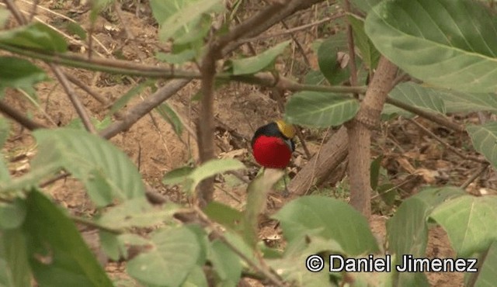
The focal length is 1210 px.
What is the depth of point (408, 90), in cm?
216.6
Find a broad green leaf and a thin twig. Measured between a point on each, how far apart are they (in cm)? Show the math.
Broad green leaf: at (91, 164), depth ≈ 128.8 cm
Thin twig: at (290, 30), depth ≈ 194.9 cm
Difference across the image ≈ 31.0 cm
Depth difference = 194.9 - 128.8 = 66.1 cm
Straight-line distance = sqrt(difference across the image^2 + depth difference^2) = sqrt(31.0^2 + 66.1^2) = 73.0 cm
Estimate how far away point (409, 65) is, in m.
1.619
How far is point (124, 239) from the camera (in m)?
1.243
